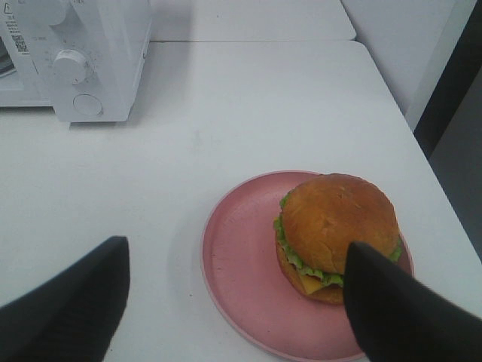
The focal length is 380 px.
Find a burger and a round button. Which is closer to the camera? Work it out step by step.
Burger: pixel (334, 210), depth ~ 31.8 cm
Round button: pixel (87, 105), depth ~ 49.7 cm
Depths: 31.8 < 49.7
Closer to the camera: burger
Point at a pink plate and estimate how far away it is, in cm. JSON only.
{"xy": [298, 328], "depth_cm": 34.3}
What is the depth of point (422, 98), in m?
0.573
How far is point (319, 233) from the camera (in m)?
0.313
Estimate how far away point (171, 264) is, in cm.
39.1
